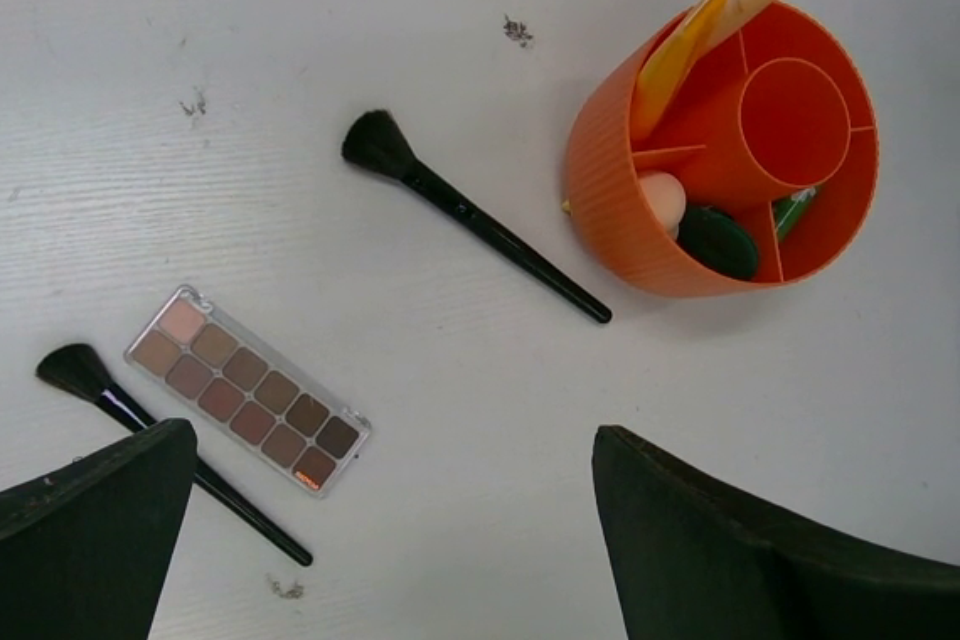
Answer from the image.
Without moving the gripper, would the longer brush at (489,226) need to be moved left to get in line with it?
1. No
2. Yes
2
In image coordinates, is the eyeshadow palette located right or left of the beige sponge?
1. left
2. right
1
As the frame is displayed, does the dark green compact sit down or up from the eyeshadow palette?
1. up
2. down
1
Suppose the gripper doesn't move. Would the orange tube need to move left to come in line with it?
1. Yes
2. No
1
With respect to the longer brush at (489,226), is the dark green compact on the right or the left as seen in the photo?
1. left
2. right
2
in the image, relative to the short black brush at (93,381), is the dark green compact left or right?
1. right
2. left
1
Vertical direction only, in the image: which way is the longer brush at (489,226) from the orange tube, up or down?
1. up
2. down
2
